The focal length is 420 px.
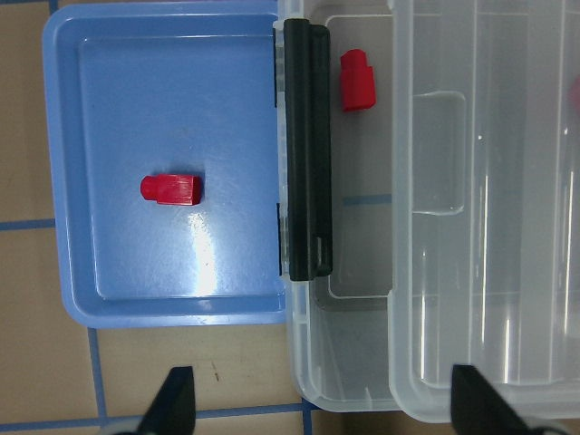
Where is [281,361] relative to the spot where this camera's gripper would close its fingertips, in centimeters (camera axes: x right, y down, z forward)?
(-2.6, 10.7, 32.1)

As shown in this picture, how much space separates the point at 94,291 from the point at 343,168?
0.309 m

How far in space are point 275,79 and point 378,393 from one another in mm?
247

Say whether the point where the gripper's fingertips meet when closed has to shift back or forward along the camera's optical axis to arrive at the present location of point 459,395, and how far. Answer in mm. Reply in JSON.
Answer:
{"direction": "back", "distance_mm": 23}

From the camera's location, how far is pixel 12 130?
45.5 cm

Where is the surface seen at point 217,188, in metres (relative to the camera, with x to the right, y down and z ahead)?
(-0.084, -0.031, 0.462)

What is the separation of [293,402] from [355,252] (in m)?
0.191

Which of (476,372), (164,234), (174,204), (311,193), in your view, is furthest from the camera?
(164,234)

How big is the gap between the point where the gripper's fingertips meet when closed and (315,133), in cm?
17.8

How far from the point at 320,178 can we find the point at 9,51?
0.387m

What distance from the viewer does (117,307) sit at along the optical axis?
1.509 ft

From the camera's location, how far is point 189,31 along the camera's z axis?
438 mm

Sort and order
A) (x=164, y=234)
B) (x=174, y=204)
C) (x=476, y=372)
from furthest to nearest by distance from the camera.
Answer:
(x=164, y=234), (x=174, y=204), (x=476, y=372)

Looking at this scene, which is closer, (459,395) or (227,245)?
(459,395)

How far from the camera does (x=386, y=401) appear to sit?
1.013ft

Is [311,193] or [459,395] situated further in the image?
[311,193]

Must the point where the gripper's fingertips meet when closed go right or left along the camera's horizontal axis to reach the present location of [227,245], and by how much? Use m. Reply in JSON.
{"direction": "left", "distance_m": 0.086}

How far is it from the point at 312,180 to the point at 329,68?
8.0cm

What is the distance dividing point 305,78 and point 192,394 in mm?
216

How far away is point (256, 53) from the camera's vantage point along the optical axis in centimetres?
44.7

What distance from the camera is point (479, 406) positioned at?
0.122m

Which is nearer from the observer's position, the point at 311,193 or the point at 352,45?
the point at 311,193

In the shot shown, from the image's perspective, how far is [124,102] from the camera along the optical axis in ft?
1.481

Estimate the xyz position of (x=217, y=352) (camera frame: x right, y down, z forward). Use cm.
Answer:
(-8.7, 15.6, 48.1)

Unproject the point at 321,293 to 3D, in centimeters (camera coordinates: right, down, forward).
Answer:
(3.1, 8.6, 47.2)

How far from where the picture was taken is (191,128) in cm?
45.5

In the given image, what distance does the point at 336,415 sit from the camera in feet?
1.606
